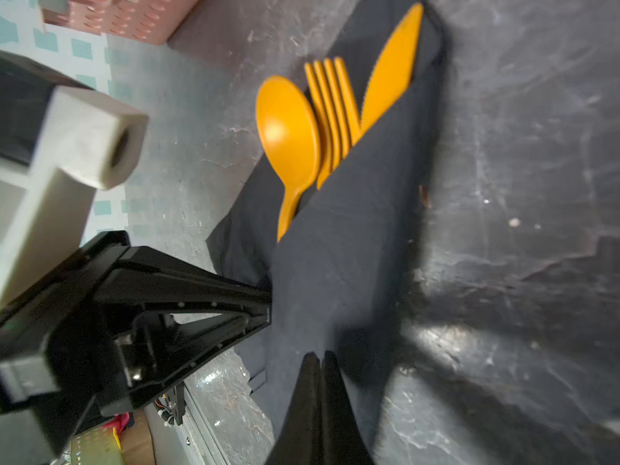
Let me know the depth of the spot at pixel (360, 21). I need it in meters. roughly 0.088 m
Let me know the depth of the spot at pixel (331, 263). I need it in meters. roughly 0.102 m
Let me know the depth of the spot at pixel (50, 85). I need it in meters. roughly 0.090 m
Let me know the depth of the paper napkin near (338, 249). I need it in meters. roughly 0.098 m
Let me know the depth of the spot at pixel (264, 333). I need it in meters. roughly 0.168 m
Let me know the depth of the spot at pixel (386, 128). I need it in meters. roughly 0.077 m
